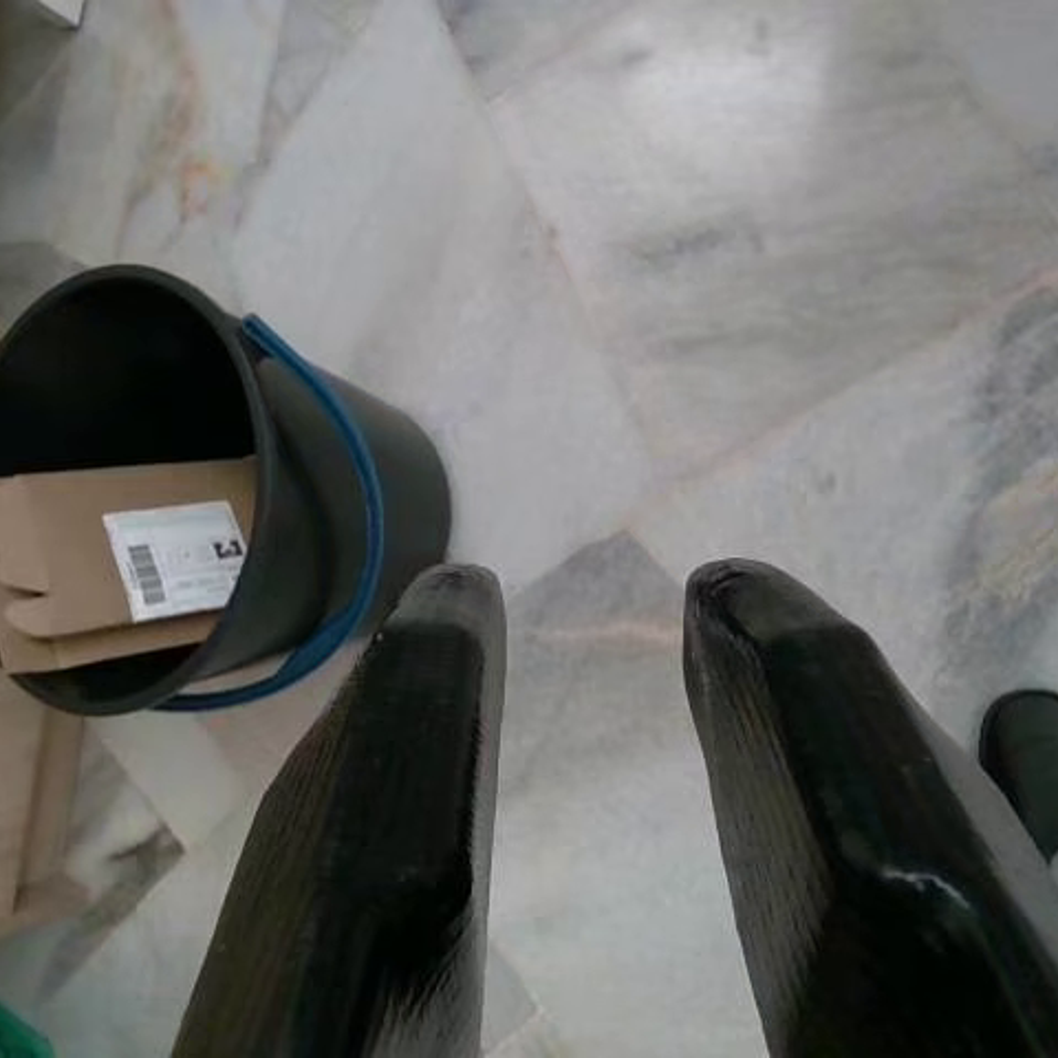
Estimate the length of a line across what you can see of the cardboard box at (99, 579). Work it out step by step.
Real size ≈ 14.2 cm
Edge pixels: (90, 469), (106, 658)
Apparent size = √((106 - 90)² + (658 - 469)²) = 190 px
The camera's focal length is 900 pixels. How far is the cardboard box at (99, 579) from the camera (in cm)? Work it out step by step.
Distance = focal length · real size / apparent size = 900 · 14.2 / 190 = 67.3 cm
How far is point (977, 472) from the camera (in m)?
0.615
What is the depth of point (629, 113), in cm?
74.7
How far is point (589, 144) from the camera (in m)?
0.761
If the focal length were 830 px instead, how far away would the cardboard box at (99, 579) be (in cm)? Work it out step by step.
Distance = focal length · real size / apparent size = 830 · 14.2 / 190 = 62.0 cm
